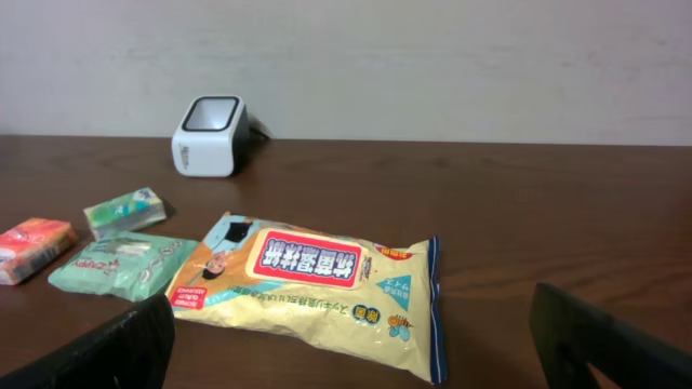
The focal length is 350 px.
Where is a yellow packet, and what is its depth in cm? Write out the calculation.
Location: (314, 283)
Opposite edges: (195, 251), (438, 313)
Apparent span = sqrt((438 - 195)^2 + (313 - 251)^2) = 251 px
Actual span ≈ 20.0 cm
Distance = focal length * actual span / apparent span = 350 * 20.0 / 251 = 27.9 cm
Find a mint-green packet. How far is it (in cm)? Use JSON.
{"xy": [119, 263], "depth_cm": 30.7}
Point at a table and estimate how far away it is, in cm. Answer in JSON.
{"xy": [562, 216], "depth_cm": 39.9}
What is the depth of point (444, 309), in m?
0.29
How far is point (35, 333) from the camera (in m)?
0.28
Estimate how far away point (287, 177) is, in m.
0.50
